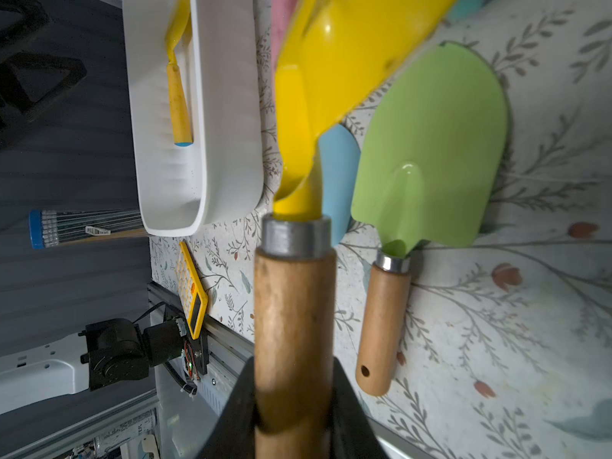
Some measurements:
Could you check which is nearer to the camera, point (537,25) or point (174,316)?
Point (537,25).
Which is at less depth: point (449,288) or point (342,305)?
Point (449,288).
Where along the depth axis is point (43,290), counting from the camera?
Roughly 54.7 centimeters.
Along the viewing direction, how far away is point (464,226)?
Roughly 12.9 centimeters.
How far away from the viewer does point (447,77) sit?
Roughly 13.6 centimeters.
